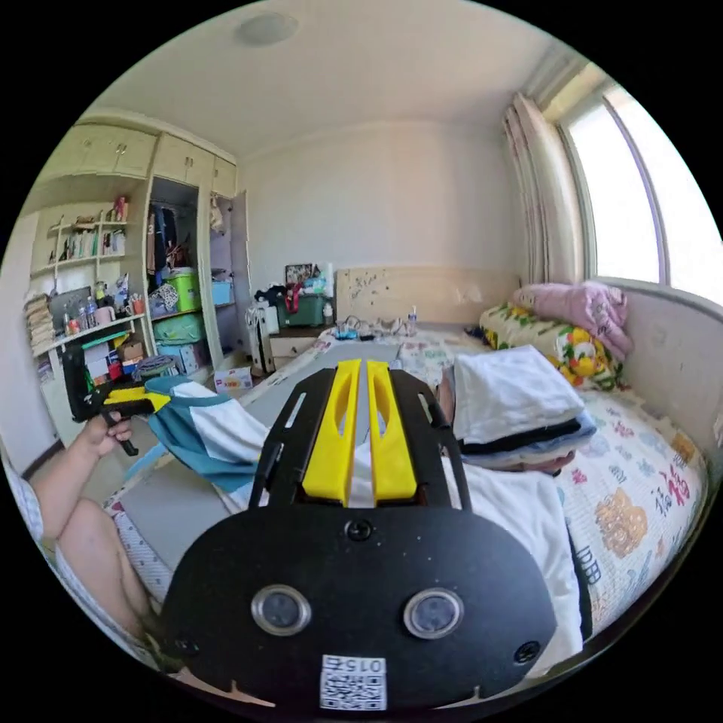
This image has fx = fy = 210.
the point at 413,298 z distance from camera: 245 cm.
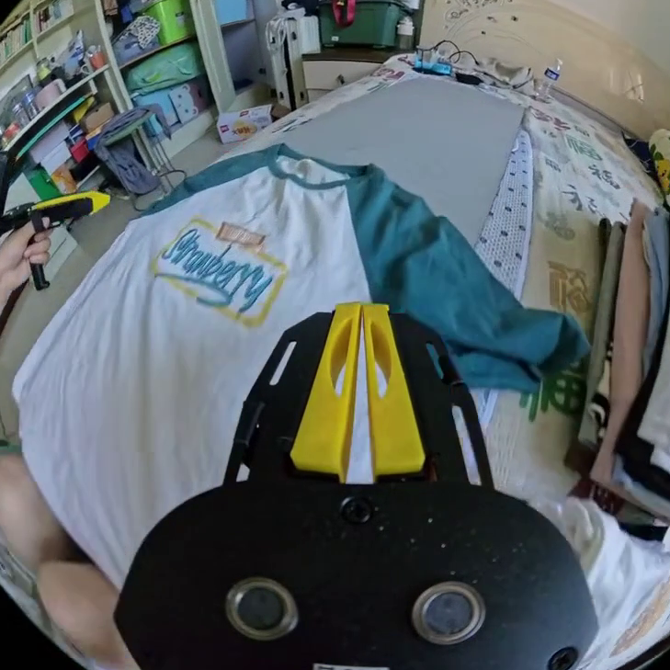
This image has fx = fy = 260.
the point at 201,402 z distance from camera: 26 cm.
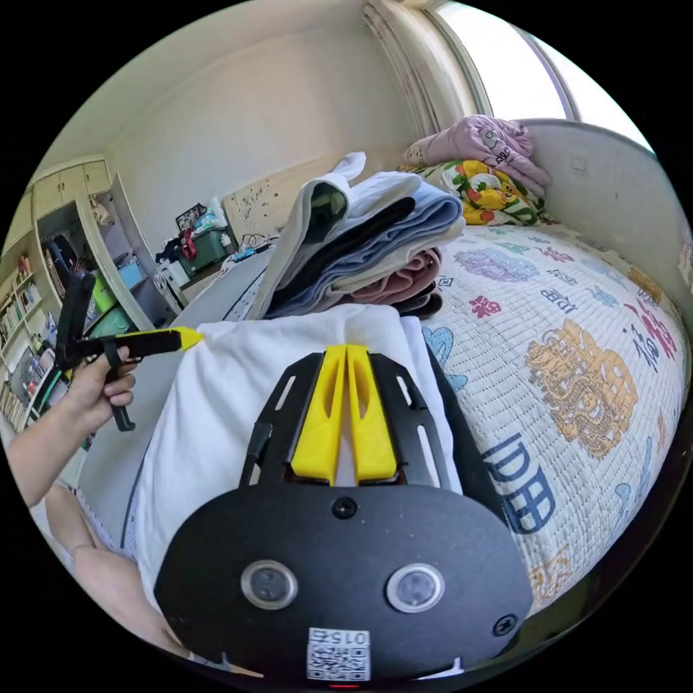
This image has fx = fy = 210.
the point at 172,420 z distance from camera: 19 cm.
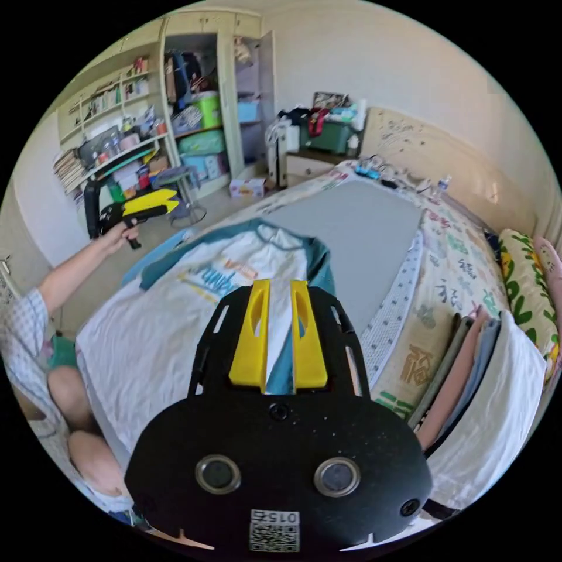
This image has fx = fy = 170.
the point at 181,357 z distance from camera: 29 cm.
